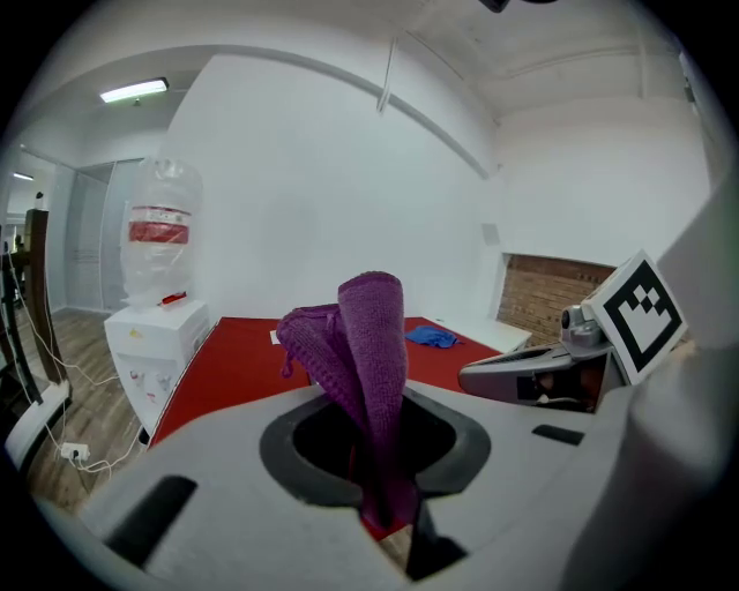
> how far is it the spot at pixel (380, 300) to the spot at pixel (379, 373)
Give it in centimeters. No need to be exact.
3cm
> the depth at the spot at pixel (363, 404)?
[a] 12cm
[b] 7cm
[b]
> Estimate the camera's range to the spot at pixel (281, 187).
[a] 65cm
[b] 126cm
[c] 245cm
[a]
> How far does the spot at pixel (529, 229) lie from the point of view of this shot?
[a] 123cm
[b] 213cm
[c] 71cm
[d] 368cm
[a]
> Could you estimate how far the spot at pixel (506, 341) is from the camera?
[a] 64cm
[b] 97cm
[b]
